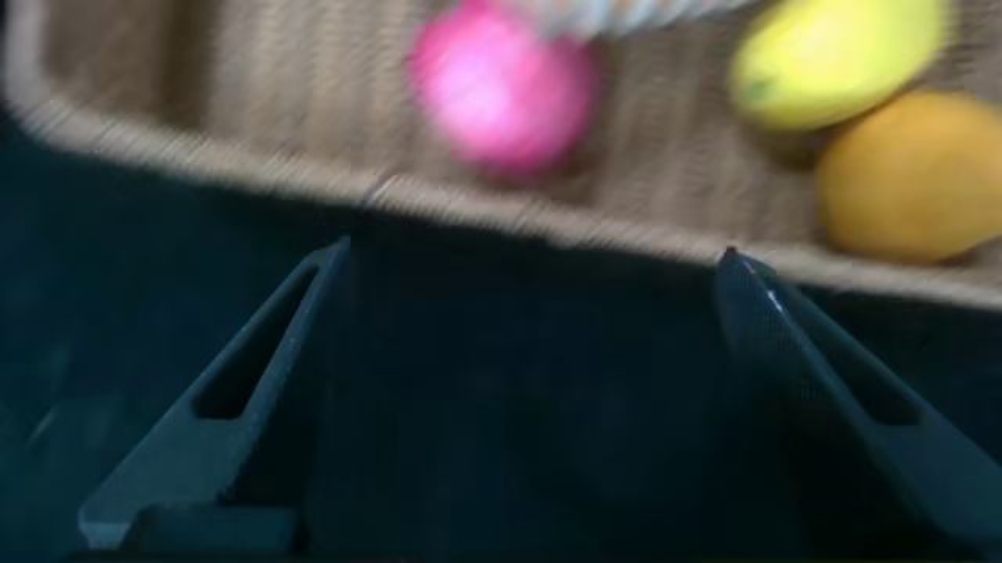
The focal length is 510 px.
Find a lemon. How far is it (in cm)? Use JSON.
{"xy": [833, 53], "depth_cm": 18.9}
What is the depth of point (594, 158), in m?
0.245
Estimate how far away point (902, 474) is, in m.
0.068
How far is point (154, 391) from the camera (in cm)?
25.2
